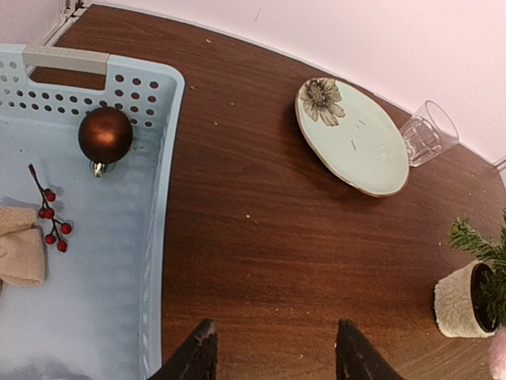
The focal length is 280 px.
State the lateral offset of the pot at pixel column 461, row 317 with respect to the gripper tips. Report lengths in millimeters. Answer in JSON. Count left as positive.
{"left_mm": -224}
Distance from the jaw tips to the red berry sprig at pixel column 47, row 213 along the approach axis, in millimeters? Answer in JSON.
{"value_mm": 78}
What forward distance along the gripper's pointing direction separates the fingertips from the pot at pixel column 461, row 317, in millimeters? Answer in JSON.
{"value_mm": 116}
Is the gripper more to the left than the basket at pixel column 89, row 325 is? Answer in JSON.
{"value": false}
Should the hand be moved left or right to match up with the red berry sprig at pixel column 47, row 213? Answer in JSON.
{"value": "left"}
